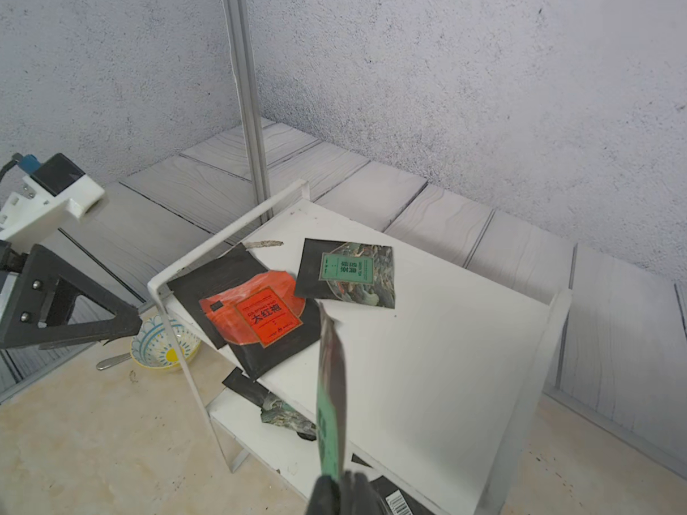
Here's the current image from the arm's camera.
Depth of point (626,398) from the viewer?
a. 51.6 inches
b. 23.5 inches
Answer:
b. 23.5 inches
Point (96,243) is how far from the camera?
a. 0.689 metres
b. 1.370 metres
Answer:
a. 0.689 metres
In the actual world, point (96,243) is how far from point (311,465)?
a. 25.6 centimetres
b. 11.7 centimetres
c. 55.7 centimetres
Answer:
c. 55.7 centimetres
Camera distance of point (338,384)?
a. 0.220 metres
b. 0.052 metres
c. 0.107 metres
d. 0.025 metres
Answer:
c. 0.107 metres
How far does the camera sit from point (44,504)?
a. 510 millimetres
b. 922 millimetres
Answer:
a. 510 millimetres
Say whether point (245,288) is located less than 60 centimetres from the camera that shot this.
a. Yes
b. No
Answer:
a. Yes
